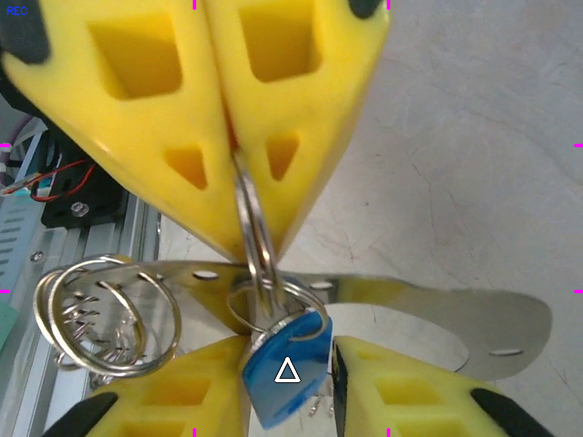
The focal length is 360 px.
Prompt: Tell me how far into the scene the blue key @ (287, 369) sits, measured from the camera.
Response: Looks like 0.084 metres.

